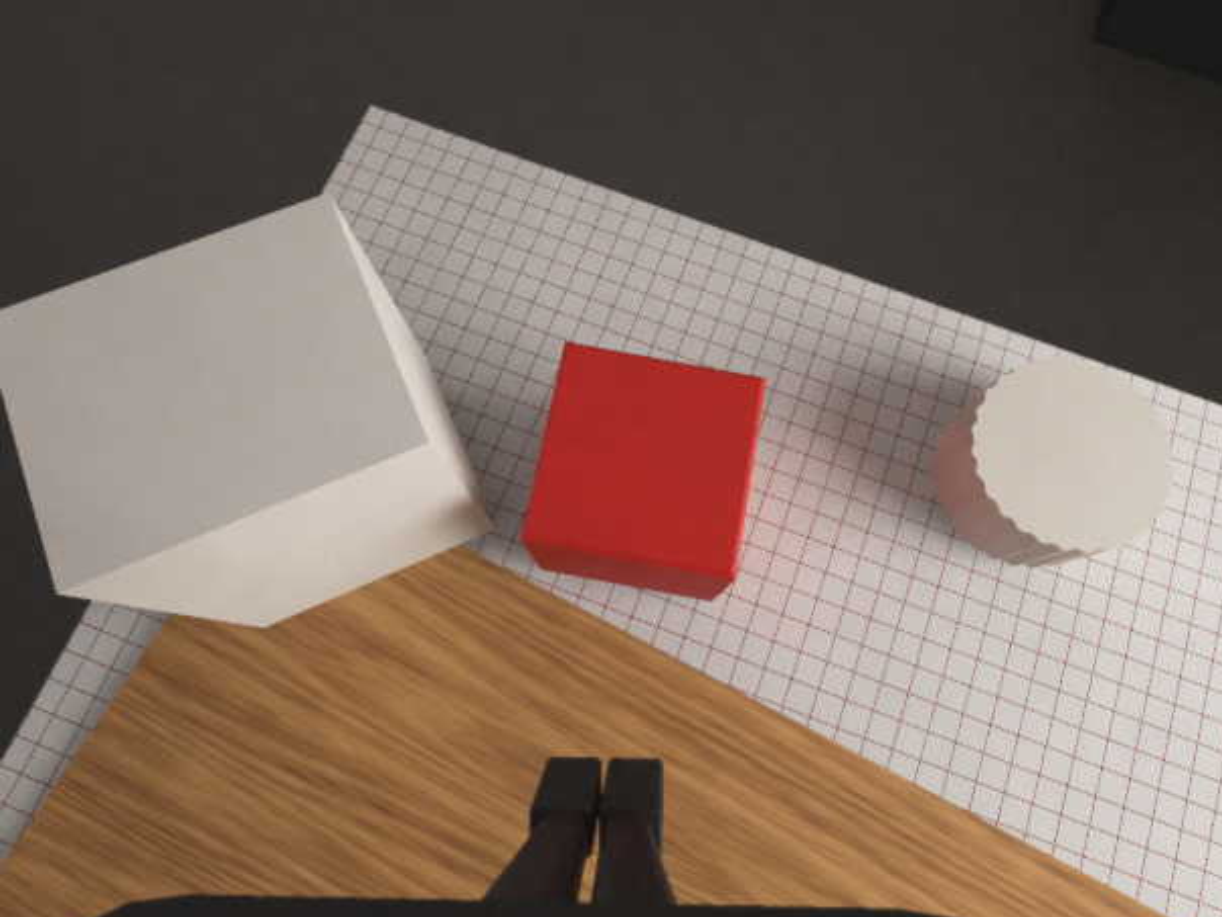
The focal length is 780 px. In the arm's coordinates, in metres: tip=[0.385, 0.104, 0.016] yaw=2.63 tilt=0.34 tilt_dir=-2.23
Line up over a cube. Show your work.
Cube: at (644, 472)
Going straight down, the gripper lands at: (611, 742)
Error right in the picture ≈ 0.007 m
Error up in the picture ≈ 0.065 m
Picture right, in the arm's axes = (cos(yaw), sin(yaw)) = (cos(2.63), sin(2.63)) = (-0.872, 0.490)
Picture up, in the arm's axes = (-sin(yaw), cos(yaw)) = (-0.490, -0.872)
Move = error right × picture right + error up × picture up = 0.007 × (-0.872, 0.490) + 0.065 × (-0.490, -0.872) = (-0.038, -0.053) m
Target = tip + move = (0.385, 0.104) + (-0.038, -0.053) = (0.347, 0.051) m
Length of the move = √((-0.038)² + (-0.053)²) = 0.065 m
Lined up to begin with (within 0.02 m)? 0.065 ≥ 0.02, so no
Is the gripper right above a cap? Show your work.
Cap: at (1053, 464)
Going straight down, the gripper lands at: (611, 742)
Error right in the picture ≈ 0.120 m
Error up in the picture ≈ 0.076 m
Picture right, in the arm's axes = (cos(yaw), sin(yaw)) = (cos(2.63), sin(2.63)) = (-0.872, 0.490)
Picture up, in the arm's axes = (-sin(yaw), cos(yaw)) = (-0.490, -0.872)
Move = error right × picture right + error up × picture up = 0.120 × (-0.872, 0.490) + 0.076 × (-0.490, -0.872) = (-0.142, -0.007) m
Target = tip + move = (0.385, 0.104) + (-0.142, -0.007) = (0.243, 0.097) m
Length of the move = √((-0.142)² + (-0.007)²) = 0.142 m
Lined up (within 0.02 m)? 0.142 ≥ 0.02, so no
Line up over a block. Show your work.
Block: at (233, 426)
Going straight down, the gripper lands at: (611, 742)
Error right in the picture ≈ -0.073 m
Error up in the picture ≈ 0.062 m
Picture right, in the arm's axes = (cos(yaw), sin(yaw)) = (cos(2.63), sin(2.63)) = (-0.872, 0.490)
Picture up, in the arm's axes = (-sin(yaw), cos(yaw)) = (-0.490, -0.872)
Move = error right × picture right + error up × picture up = -0.073 × (-0.872, 0.490) + 0.062 × (-0.490, -0.872) = (0.033, -0.090) m
Target = tip + move = (0.385, 0.104) + (0.033, -0.090) = (0.418, 0.014) m
Length of the move = √(0.033² + (-0.090)²) = 0.096 m
Lined up to begin with (within 0.02 m)? 0.096 ≥ 0.02, so no
